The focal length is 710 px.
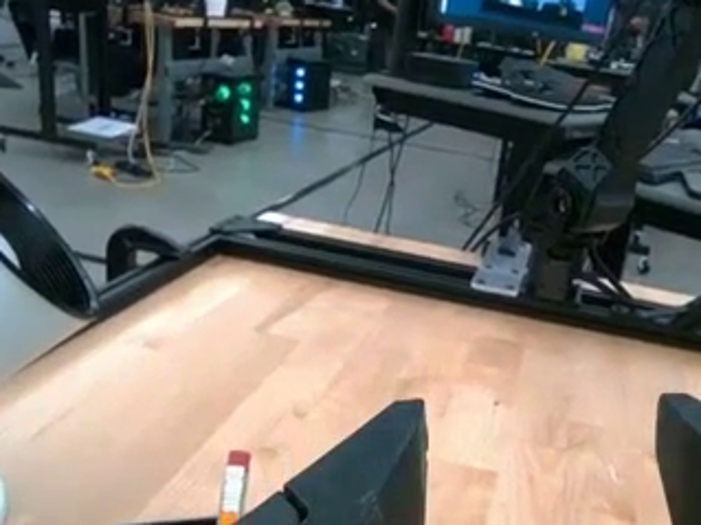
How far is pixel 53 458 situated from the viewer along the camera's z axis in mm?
459

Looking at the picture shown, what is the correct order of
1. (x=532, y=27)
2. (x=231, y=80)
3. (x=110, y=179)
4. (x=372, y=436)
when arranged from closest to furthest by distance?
(x=372, y=436) < (x=532, y=27) < (x=110, y=179) < (x=231, y=80)

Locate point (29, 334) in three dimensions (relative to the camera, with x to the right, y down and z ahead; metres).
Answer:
(-0.136, 0.032, 0.332)

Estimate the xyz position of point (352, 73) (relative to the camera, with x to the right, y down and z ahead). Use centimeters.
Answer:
(4.1, -152.2, 589.3)

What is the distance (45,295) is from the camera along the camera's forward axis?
328 millimetres

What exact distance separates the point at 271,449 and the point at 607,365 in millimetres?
331

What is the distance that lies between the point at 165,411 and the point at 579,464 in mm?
292

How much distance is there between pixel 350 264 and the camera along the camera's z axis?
2.569ft

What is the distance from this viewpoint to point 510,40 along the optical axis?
142.8 centimetres

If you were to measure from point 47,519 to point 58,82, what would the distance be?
464.6 cm

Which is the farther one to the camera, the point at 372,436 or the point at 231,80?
the point at 231,80

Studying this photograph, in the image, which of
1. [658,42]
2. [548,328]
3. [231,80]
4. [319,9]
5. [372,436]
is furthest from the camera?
[319,9]

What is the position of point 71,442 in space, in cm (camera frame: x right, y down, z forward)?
(-17.2, 11.4, 47.5)

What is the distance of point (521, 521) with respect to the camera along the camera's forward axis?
422 millimetres

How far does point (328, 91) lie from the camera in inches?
224.48

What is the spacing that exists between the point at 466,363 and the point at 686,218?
0.654 m

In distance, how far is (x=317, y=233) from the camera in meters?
0.874

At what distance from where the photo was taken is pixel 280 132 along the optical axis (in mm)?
5383

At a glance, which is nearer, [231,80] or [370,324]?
[370,324]

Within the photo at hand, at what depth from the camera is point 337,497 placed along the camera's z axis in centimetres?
7.2

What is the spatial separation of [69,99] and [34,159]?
0.532m

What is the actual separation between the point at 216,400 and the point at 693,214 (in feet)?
2.795
